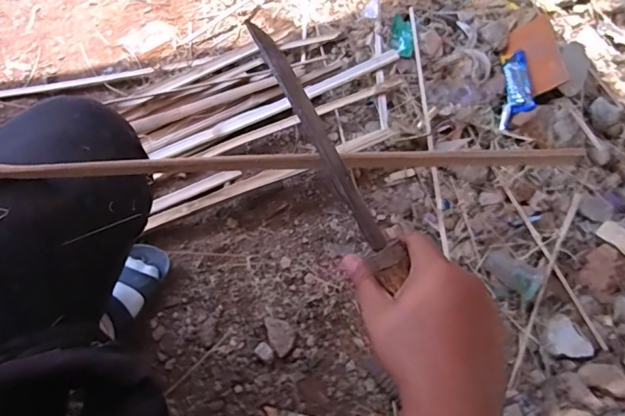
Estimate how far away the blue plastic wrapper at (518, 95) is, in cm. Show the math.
Edge pixels: (510, 56), (507, 128)
Real size ~ 15.8 cm
Apparent size = sqrt((510 - 507)**2 + (128 - 56)**2) = 72 px
Focal length ~ 450 px
Distance from the camera = focal length * real size / apparent size = 450 * 15.8 / 72 = 98.8 cm
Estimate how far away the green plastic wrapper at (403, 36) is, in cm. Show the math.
Edge pixels: (398, 13), (403, 58)
Real size ~ 10.7 cm
Apparent size = sqrt((403 - 398)**2 + (58 - 13)**2) = 45 px
Distance from the camera = focal length * real size / apparent size = 450 * 10.7 / 45 = 107.0 cm
